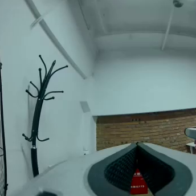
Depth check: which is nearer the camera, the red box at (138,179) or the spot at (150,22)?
the red box at (138,179)
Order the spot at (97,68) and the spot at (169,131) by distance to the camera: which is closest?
the spot at (169,131)
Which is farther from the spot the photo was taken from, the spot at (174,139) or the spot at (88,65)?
the spot at (88,65)
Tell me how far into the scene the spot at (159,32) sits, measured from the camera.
roughly 1.30 metres
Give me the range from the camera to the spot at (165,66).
roughly 1.40 metres
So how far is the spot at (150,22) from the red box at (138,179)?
roughly 2.79 metres
